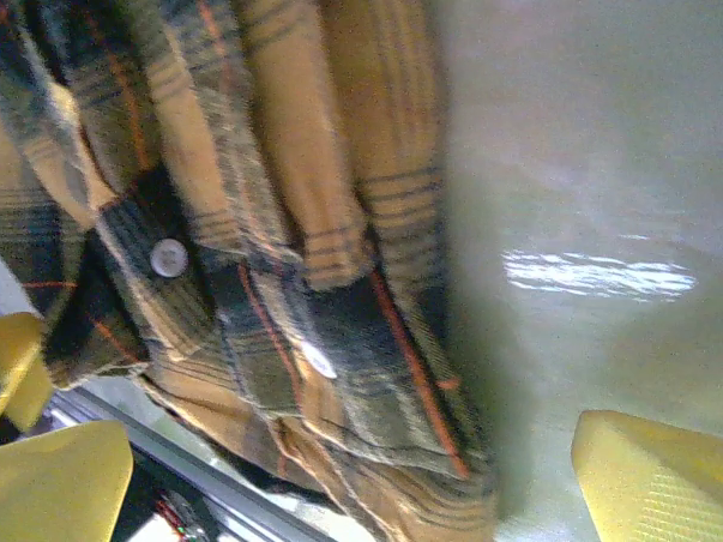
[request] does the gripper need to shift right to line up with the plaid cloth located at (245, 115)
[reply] no
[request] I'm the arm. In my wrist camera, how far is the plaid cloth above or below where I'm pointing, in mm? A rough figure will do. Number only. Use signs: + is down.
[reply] -58
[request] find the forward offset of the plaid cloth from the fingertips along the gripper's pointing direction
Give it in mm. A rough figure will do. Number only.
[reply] 32
